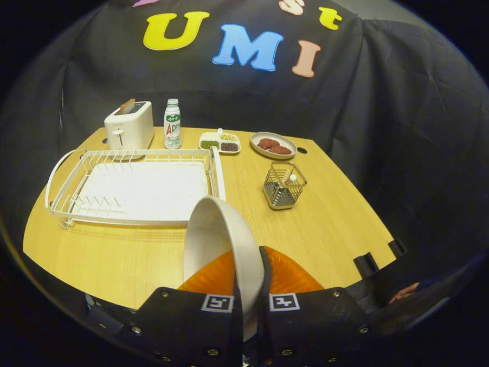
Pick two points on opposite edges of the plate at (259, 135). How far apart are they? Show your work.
True span ≈ 19.7 cm
Edges: (250, 138), (295, 153)
Apparent span = √((295 - 250)² + (153 - 138)²) = 47 px
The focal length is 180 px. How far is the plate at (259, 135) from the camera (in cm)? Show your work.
Depth = focal length · true span / apparent span = 180 · 19.7 / 47 = 75.4 cm
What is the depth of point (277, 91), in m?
0.788
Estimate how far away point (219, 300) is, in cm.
6.3
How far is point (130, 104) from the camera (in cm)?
43.0
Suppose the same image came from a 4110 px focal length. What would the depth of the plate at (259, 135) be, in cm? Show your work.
Depth = focal length · true span / apparent span = 4110 · 19.7 / 47 = 1722.7 cm
